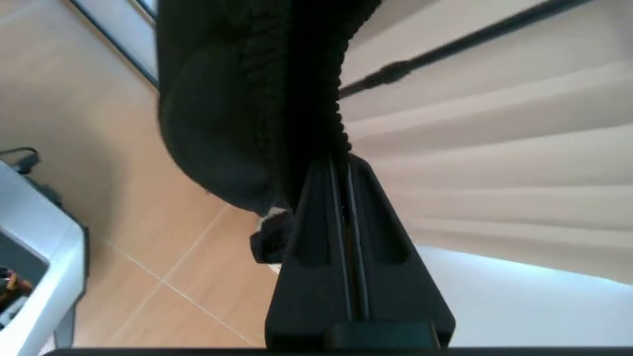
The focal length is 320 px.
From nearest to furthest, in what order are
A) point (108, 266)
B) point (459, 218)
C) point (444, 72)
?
1. point (444, 72)
2. point (108, 266)
3. point (459, 218)

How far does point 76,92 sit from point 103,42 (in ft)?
0.599

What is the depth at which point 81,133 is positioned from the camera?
3.191 ft

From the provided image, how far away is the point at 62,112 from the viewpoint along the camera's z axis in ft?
3.111

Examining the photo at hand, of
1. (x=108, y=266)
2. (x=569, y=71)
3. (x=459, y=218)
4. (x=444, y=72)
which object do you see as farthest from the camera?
(x=459, y=218)

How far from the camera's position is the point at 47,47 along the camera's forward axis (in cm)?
93.2

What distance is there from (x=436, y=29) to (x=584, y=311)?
0.958m

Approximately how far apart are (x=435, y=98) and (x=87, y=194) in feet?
3.520

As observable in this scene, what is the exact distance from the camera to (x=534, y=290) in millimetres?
1100

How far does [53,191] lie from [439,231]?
144.3 cm

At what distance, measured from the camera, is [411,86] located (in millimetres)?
907

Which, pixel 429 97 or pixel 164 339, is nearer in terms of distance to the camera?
pixel 429 97

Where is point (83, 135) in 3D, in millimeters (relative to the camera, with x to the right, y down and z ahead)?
(-718, -125, 976)

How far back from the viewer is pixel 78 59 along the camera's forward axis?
3.184ft

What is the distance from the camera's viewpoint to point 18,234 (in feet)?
2.300

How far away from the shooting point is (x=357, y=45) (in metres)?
0.895

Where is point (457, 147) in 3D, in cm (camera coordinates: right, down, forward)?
(42.3, -8.6, 96.4)

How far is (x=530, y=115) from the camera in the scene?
2.466ft

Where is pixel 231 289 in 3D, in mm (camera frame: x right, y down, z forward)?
(-324, 431, 1223)

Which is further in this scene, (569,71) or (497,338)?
(497,338)

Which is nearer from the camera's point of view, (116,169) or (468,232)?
(116,169)

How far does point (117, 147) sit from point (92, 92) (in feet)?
0.599

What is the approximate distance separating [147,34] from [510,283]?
1.559 metres
